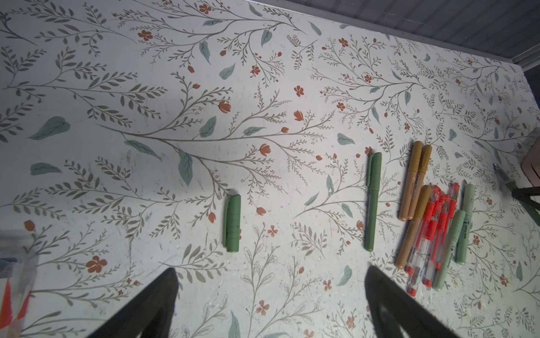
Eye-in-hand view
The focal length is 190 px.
Is the camera closer to pixel (190, 301) than to pixel (422, 108)? Reply YES or NO.
Answer:
YES.
Please tell me the depth of pixel (420, 248) as seen from the camera. Use a full sentence.
Answer:
The camera sees pixel (420, 248) at a depth of 11.0 inches.
What depth does the camera see pixel (114, 134) at? Use a full sentence.
Answer:
Measured from the camera, pixel (114, 134) is 8.0 inches away.
